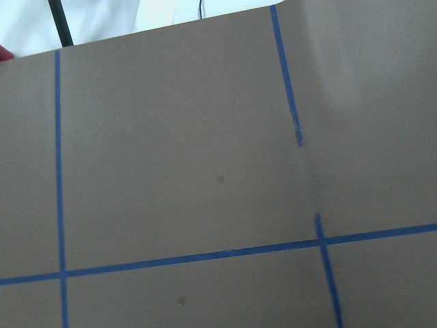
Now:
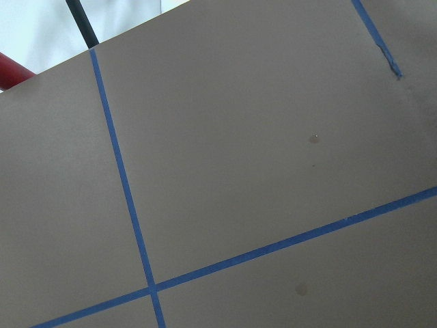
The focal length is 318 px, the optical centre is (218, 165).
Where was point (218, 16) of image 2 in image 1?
[172, 51]
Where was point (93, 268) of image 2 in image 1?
[17, 246]
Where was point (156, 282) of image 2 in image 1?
[66, 269]
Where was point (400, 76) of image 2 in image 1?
[301, 143]
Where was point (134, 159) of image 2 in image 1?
[72, 160]
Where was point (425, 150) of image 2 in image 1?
[303, 209]
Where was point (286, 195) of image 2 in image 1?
[188, 221]
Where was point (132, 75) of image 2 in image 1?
[88, 84]
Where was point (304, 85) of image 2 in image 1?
[226, 131]
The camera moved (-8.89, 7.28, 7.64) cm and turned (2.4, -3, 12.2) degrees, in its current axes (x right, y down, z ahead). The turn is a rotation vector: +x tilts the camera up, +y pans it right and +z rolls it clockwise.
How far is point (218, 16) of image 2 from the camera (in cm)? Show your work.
Same point in image 1: (172, 51)
Lens distortion: small
With the camera's turn undone = (172, 51) rotated by (-2.4, 3, -12.2) degrees = (168, 77)
Shift in y = 77 − 16 = 61 px
Pixels from centre = 77 − 165 = -88 px
Depth = (focal length × move down − pixels from centre × move ahead) / shift = (318 × 7.28 − (-88) × 7.64) / 61 = (2315.04 − (-672.32)) / 61 = 2987.36 / 61 = 49.0 cm
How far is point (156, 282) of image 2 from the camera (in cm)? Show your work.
Same point in image 1: (66, 269)
Lens distortion: small
With the camera's turn undone = (66, 269) rotated by (-2.4, 3, -12.2) degrees = (110, 310)
Shift in x = 110 − 156 = -46 px
Pixels from centre = 110 − 218 = -108 px
Depth = (focal length × move right − pixels from centre × move ahead) / shift = (318 × (-8.89) − (-108) × 7.64) / (-46) = (-2827.02 − (-825.12)) / (-46) = -2001.9 / (-46) = 43.5 cm
